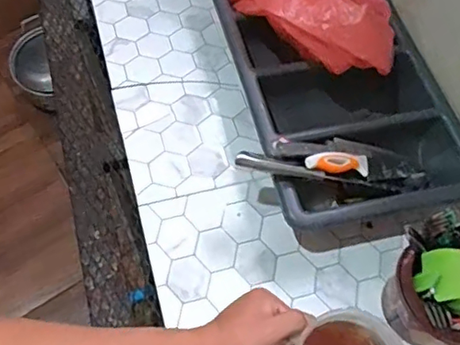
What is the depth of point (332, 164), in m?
0.732
